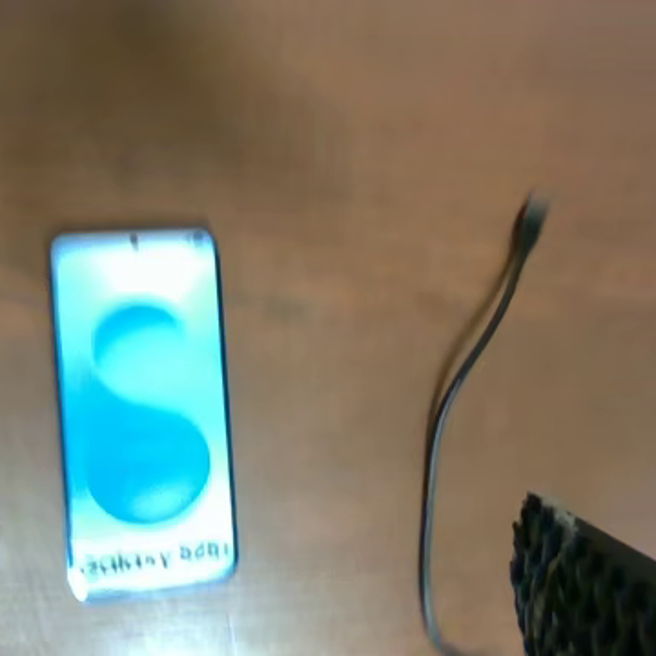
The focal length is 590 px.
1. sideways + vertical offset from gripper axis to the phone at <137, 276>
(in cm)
left by 4.6, down by 2.3
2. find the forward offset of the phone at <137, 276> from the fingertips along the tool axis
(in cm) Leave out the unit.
17.6
